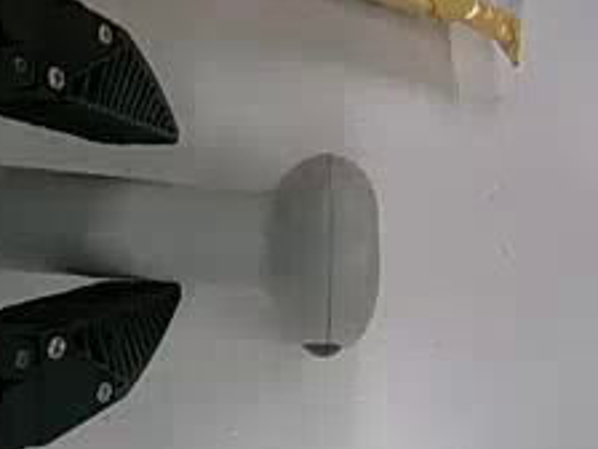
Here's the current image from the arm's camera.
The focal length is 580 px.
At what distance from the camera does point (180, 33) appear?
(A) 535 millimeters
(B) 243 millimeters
B

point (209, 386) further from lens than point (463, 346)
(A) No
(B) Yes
A

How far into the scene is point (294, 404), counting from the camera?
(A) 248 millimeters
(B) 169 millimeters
A

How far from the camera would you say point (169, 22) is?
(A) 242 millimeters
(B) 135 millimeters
A

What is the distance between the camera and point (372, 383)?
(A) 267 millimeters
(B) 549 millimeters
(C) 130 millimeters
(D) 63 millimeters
A

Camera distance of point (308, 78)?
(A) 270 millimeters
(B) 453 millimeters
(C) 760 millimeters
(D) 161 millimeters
A

